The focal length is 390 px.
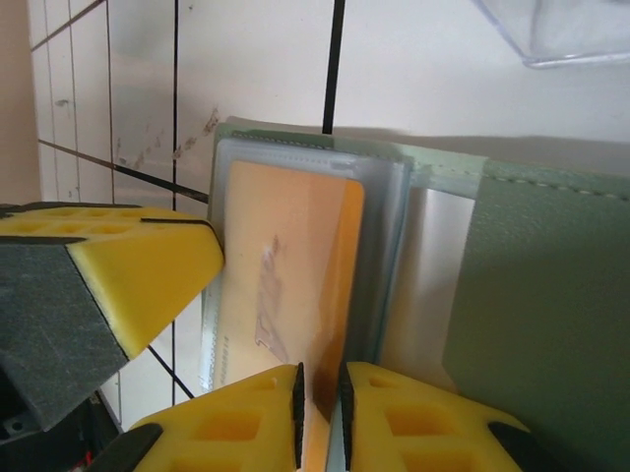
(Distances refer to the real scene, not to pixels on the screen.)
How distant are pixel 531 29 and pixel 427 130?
0.080 ft

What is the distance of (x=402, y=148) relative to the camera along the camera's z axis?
0.083 meters

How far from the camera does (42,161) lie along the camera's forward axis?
0.455 m

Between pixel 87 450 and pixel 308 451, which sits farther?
pixel 87 450

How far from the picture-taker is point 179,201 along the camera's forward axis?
0.585 ft

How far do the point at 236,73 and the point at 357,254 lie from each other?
85 millimetres

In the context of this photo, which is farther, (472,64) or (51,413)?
(51,413)

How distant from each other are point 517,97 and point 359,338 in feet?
0.191

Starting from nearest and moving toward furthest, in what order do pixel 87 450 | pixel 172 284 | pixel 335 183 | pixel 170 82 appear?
pixel 335 183
pixel 172 284
pixel 170 82
pixel 87 450

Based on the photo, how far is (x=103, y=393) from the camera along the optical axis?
1.080 ft

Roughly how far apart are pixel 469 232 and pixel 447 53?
0.119 feet

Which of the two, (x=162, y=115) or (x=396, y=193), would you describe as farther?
(x=162, y=115)

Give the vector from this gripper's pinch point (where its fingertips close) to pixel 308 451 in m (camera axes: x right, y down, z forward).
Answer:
(-0.004, 0.019, 0.005)

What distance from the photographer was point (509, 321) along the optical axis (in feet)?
0.220

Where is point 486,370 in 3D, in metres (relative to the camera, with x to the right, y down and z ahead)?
(0.032, 0.024, 0.071)

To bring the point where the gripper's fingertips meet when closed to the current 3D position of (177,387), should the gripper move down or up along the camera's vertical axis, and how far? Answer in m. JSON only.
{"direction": "down", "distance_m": 0.043}

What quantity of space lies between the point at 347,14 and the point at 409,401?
89 mm

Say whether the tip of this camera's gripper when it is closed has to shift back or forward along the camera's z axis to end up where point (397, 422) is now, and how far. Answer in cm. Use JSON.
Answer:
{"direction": "back", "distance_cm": 2.2}

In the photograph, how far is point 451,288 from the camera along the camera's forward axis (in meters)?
0.075

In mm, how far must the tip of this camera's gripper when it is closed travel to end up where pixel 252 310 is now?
34

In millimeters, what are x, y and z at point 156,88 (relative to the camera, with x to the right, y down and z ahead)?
(-77, -73, 186)

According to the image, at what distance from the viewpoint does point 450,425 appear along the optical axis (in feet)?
0.214

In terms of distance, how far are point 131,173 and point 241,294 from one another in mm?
145

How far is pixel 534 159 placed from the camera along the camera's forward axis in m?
0.067

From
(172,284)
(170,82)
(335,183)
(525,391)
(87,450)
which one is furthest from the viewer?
(87,450)

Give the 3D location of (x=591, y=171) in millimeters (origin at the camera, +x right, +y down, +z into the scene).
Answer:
(44, -11, 61)

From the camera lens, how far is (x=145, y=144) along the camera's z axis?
203mm
